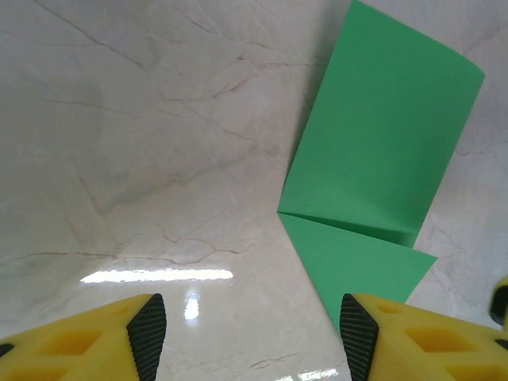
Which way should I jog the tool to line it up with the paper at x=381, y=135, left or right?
Right.
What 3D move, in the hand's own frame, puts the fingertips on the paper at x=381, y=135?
Right: 2.6 inches, up: 1.2 inches, forward: 3.2 inches.
